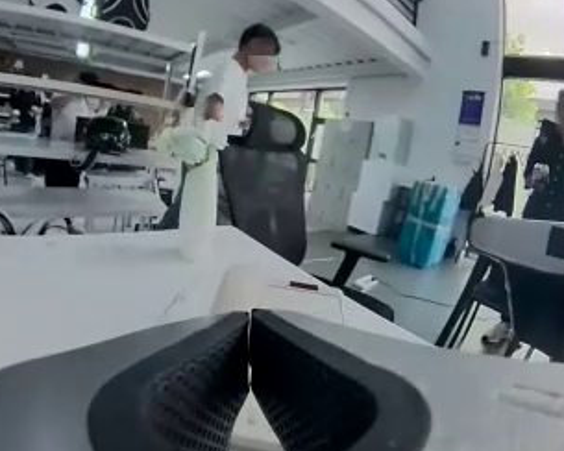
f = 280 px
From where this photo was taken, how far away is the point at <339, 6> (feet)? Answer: 6.9
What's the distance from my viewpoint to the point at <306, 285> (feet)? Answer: 1.3
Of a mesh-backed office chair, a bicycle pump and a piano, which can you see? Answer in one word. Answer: Chair
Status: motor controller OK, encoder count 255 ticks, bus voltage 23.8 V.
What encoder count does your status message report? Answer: The encoder count is 255 ticks.
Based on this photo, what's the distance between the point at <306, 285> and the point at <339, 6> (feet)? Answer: 9.1
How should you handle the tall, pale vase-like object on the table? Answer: Grip it gently and keep it upright.
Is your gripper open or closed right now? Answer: Closed, with the fingertips together.
